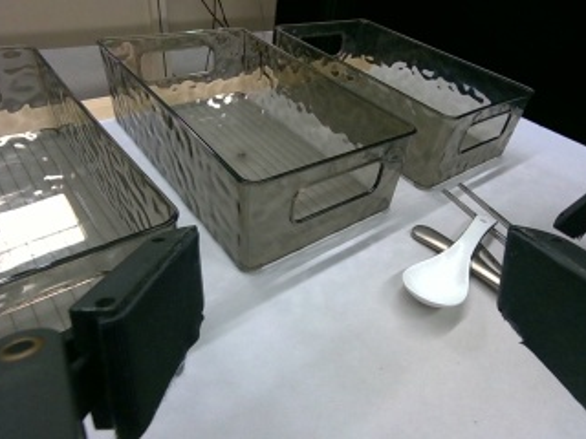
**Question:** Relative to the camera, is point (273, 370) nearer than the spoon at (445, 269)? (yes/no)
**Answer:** Yes.

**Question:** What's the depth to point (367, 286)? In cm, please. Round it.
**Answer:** 27 centimeters.

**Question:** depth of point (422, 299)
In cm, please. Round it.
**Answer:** 25 centimeters.

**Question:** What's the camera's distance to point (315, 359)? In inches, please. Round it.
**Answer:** 9 inches.

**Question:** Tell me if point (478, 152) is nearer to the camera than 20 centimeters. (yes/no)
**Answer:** No.

